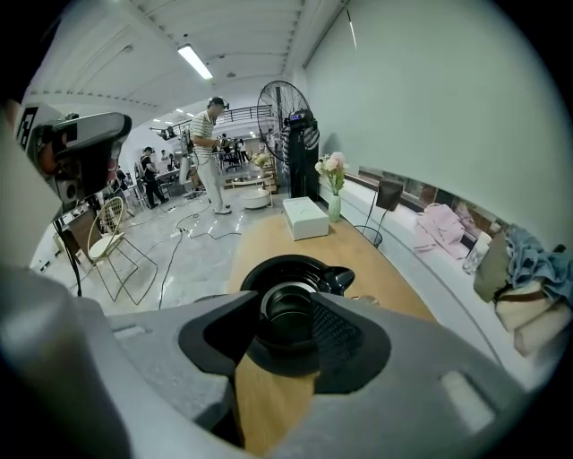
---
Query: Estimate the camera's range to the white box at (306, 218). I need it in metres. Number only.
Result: 0.50
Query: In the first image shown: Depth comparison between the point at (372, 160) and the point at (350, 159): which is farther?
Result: point at (350, 159)
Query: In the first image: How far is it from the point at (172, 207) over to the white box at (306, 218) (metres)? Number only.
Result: 3.47
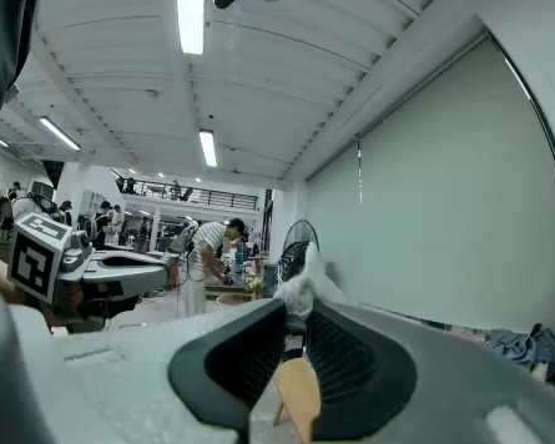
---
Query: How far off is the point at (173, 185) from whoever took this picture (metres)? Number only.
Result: 4.80
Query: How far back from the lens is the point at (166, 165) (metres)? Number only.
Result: 4.32
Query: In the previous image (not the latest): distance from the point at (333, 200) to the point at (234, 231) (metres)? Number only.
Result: 1.32
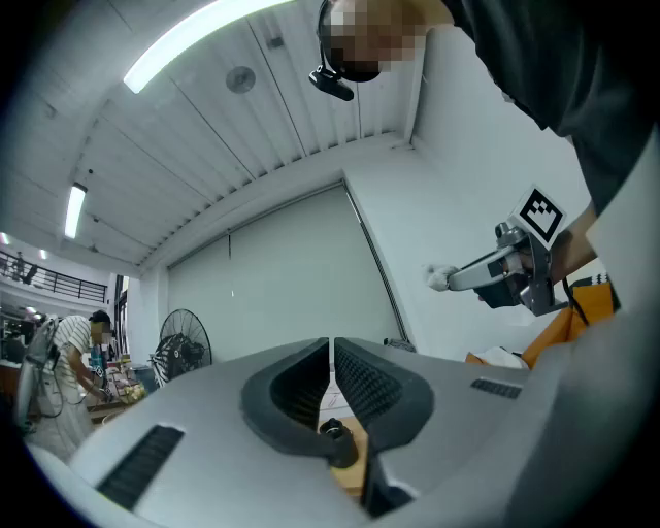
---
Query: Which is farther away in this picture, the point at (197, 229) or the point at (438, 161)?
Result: point at (197, 229)
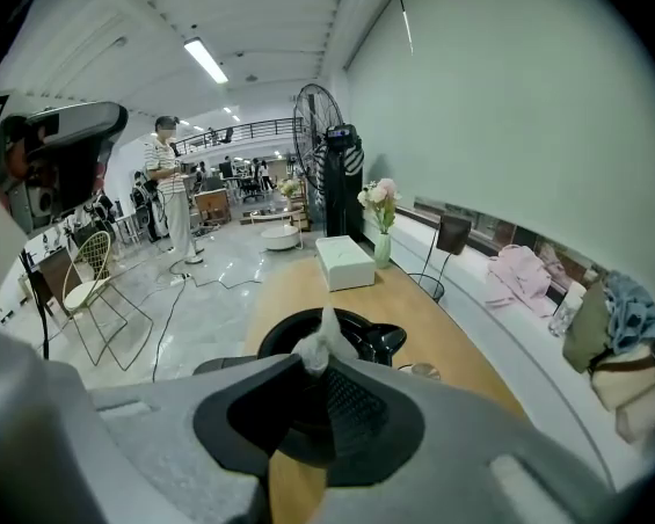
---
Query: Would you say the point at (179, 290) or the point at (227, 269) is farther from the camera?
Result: point at (227, 269)
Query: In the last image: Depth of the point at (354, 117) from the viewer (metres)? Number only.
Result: 2.18
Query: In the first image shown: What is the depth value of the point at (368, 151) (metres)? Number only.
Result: 1.11
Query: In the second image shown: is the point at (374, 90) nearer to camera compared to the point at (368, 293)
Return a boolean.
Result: true
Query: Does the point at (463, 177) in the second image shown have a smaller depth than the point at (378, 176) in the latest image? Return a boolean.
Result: true
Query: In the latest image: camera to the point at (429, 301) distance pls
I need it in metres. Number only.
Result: 0.45
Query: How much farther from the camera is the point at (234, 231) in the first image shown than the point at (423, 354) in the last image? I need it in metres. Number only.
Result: 1.27
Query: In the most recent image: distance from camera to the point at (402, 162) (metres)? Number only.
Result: 1.43
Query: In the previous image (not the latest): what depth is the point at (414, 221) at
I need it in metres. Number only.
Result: 1.34
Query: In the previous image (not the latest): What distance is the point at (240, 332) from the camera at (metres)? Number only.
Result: 1.66
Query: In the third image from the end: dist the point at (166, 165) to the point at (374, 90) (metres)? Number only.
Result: 4.69
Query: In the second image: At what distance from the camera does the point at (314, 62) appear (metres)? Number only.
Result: 1.47
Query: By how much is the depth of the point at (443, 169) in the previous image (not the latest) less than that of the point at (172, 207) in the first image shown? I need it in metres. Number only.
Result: 1.23
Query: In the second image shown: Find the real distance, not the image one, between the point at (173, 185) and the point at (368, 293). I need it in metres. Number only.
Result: 5.09
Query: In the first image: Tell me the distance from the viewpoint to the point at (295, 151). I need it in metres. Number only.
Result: 1.60
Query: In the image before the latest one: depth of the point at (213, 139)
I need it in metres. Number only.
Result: 1.11
